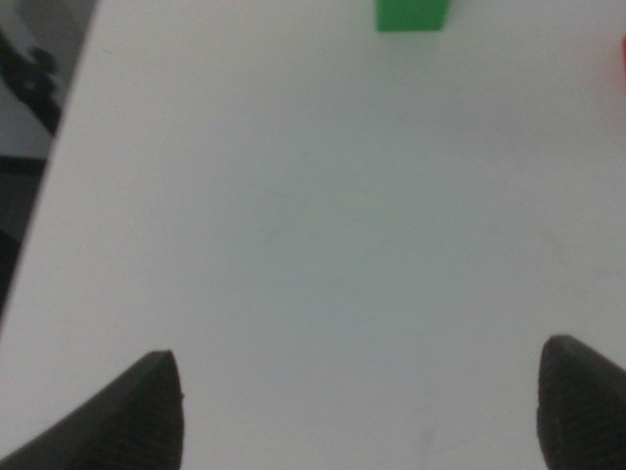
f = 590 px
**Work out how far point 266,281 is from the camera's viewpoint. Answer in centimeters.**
It's roughly 38.0 cm from the lens.

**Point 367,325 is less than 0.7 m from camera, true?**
yes

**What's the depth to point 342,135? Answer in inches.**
That's 16.3 in.

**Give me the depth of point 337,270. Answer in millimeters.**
Roughly 380 mm.

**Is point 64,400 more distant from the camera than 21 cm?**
yes

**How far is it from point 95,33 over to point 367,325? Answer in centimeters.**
29.9 cm or so.

